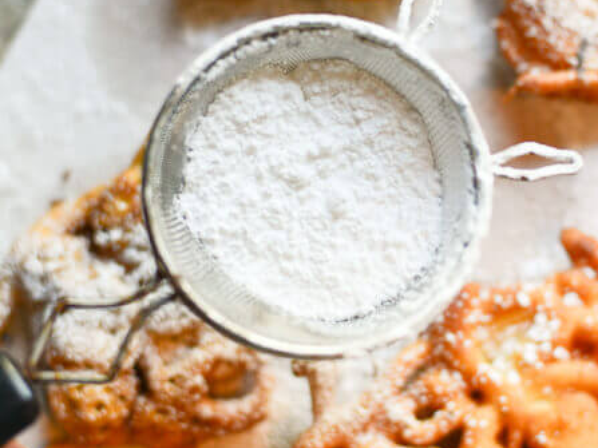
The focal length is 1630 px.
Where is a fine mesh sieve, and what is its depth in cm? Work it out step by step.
Position in the image: (447, 155)
Opposite edges: (162, 268), (463, 99)
Size in the image = √((463 - 162)² + (268 - 99)²) = 345 px
True size ≈ 7.7 cm
Depth = focal length · true size / size in the image = 1630 · 7.7 / 345 = 36.4 cm
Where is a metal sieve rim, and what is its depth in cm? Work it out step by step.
Position in the image: (439, 281)
Opposite edges: (155, 118), (474, 257)
Size in the image = √((474 - 155)² + (257 - 118)²) = 348 px
True size ≈ 7.7 cm
Depth = focal length · true size / size in the image = 1630 · 7.7 / 348 = 36.1 cm
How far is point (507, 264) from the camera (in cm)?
42.0
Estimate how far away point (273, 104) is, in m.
0.37
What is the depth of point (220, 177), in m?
0.37
